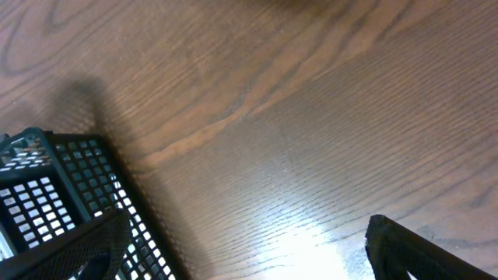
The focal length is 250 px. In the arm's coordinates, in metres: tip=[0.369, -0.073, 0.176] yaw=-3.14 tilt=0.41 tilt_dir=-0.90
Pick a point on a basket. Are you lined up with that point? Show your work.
Basket: at (66, 182)
Spot straight below the gripper: (292, 152)
Error right in the picture ≈ -0.216 m
Error up in the picture ≈ -0.028 m
Picture right, in the arm's axes = (cos(yaw), sin(yaw)) = (cos(-3.14), sin(-3.14)) = (-1.000, -0.002)
Picture up, in the arm's axes = (-sin(yaw), cos(yaw)) = (0.002, -1.000)
Move = error right × picture right + error up × picture up = -0.216 × (-1.000, -0.002) + (-0.028) × (0.002, -1.000) = (0.216, 0.028) m
New position = tip + move = (0.369, -0.073) + (0.216, 0.028) = (0.585, -0.045) m
Length of the move = √(0.216² + 0.028²) = 0.218 m
Lined up (within 0.02 m)? 0.218 ≥ 0.02, so no
